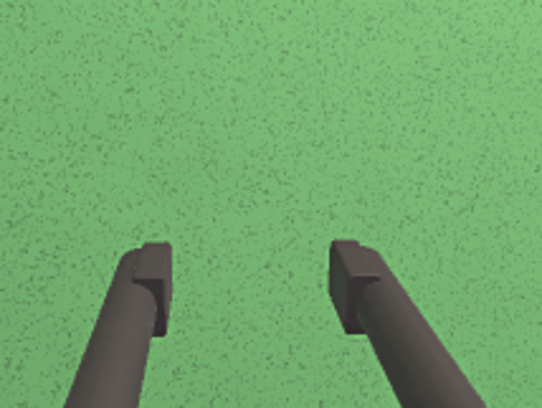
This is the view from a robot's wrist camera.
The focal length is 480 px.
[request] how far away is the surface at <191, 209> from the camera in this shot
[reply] 0.199 metres
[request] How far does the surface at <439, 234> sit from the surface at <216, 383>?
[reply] 0.121 metres
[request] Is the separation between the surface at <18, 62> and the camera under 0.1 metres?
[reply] no
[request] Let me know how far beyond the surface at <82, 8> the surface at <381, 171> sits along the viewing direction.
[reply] 0.051 metres
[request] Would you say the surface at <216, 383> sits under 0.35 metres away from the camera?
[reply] yes
